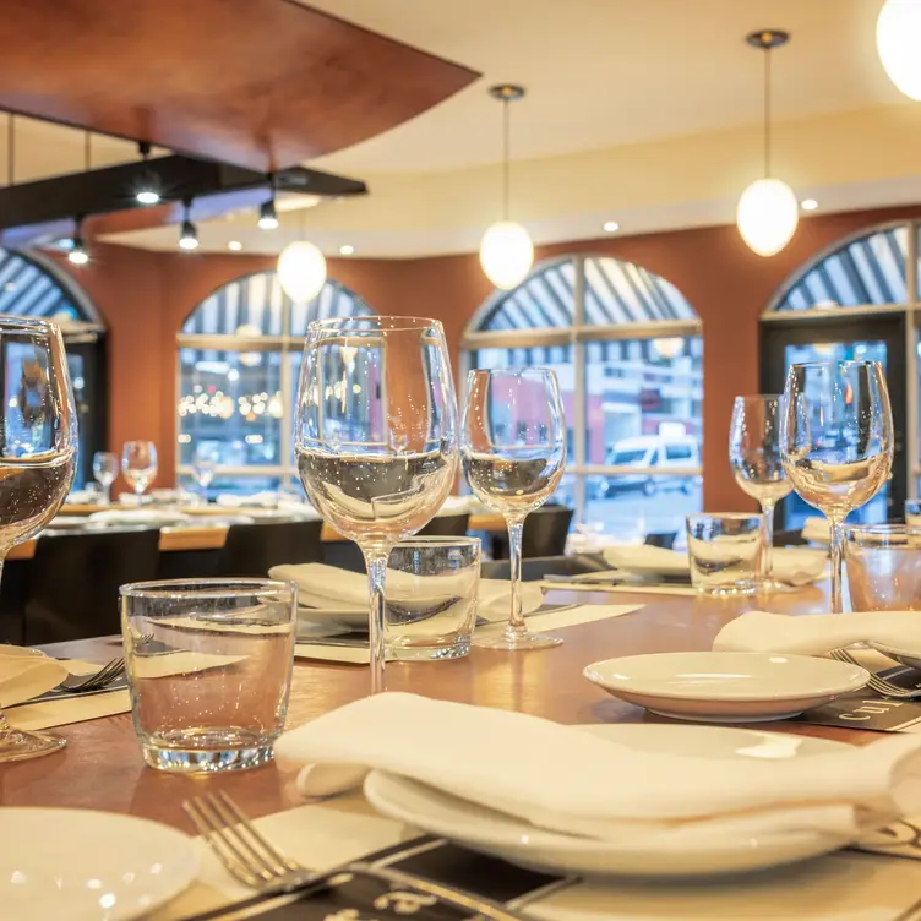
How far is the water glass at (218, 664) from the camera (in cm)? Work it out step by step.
Edges: (207, 577), (207, 773)
Real size ≈ 10.9 cm
Apparent size = 773 − 577 = 196 px
Focal length ≈ 1240 px
Depth = focal length × real size / apparent size = 1240 × 10.9 / 196 = 69.0 cm
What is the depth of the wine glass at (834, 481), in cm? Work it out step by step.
Edges: (835, 360), (835, 613)
Real size ≈ 24.2 cm
Apparent size = 613 − 360 = 253 px
Depth = focal length × real size / apparent size = 1240 × 24.2 / 253 = 118.6 cm
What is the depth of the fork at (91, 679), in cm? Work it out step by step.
Edges: (56, 689), (125, 665)
Real size ≈ 5.5 cm
Apparent size = √((125 − 56)² + (689 − 665)²) = 73 px
Depth = focal length × real size / apparent size = 1240 × 5.5 / 73 = 93.4 cm
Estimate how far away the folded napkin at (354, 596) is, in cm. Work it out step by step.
Edges: (269, 575), (543, 600)
Real size ≈ 28.7 cm
Apparent size = √((543 − 269)² + (600 − 575)²) = 275 px
Depth = focal length × real size / apparent size = 1240 × 28.7 / 275 = 129.4 cm
